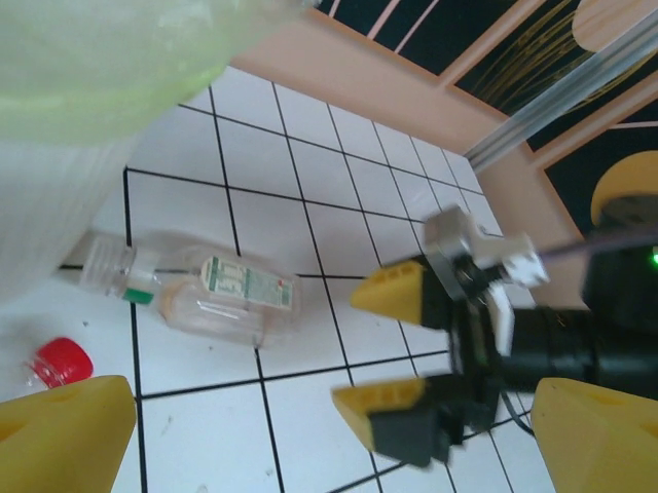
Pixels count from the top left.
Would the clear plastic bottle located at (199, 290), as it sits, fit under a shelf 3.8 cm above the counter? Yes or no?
no
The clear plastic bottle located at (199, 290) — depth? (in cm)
The depth is 28.8 cm.
